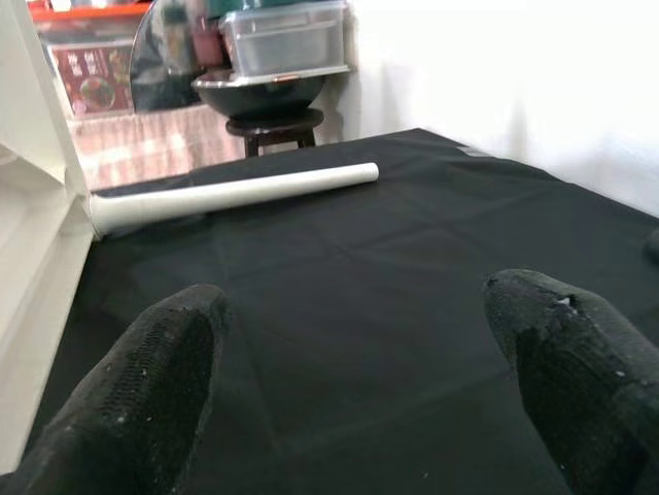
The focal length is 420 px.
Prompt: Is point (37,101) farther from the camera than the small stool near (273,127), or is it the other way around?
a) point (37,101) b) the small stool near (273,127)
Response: b)

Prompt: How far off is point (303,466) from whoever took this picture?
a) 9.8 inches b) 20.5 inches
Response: a)

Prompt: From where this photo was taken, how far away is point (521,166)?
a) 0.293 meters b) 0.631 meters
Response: b)

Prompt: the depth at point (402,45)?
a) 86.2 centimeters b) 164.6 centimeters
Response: a)

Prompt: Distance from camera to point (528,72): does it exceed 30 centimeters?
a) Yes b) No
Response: a)

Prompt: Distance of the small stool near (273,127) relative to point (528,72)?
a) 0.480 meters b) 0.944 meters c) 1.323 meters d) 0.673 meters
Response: d)

